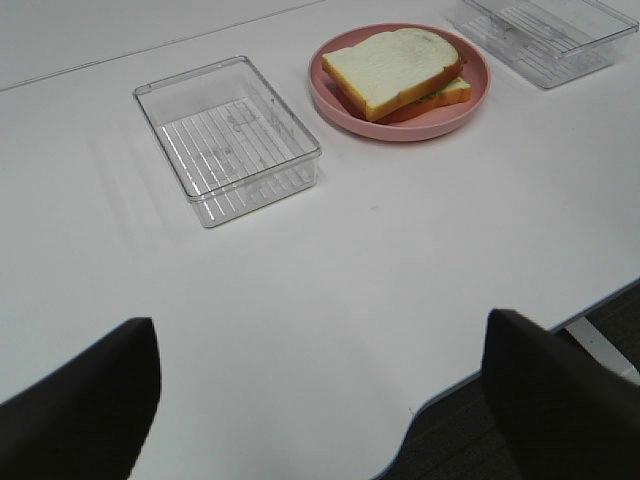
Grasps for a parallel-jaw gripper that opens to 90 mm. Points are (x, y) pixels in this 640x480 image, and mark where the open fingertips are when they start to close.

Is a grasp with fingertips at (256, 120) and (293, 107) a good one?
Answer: Yes

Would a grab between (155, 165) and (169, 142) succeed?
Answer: No

